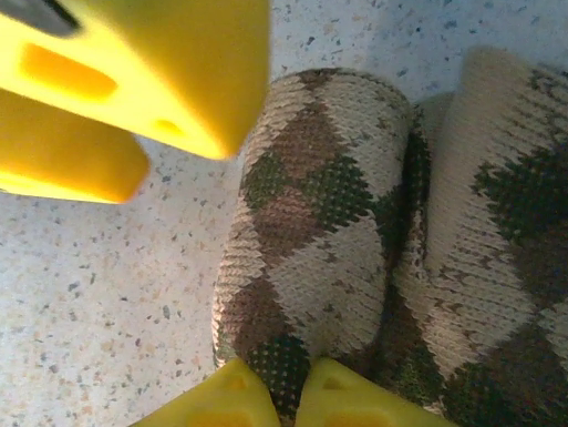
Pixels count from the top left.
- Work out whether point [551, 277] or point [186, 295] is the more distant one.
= point [186, 295]
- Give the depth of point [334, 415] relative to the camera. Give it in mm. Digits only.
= 69
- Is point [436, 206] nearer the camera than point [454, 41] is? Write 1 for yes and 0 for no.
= 1
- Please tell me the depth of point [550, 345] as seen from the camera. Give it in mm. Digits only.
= 81
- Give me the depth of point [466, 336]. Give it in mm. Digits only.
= 88
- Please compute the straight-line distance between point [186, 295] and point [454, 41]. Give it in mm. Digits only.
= 108
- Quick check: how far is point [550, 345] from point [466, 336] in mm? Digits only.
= 15
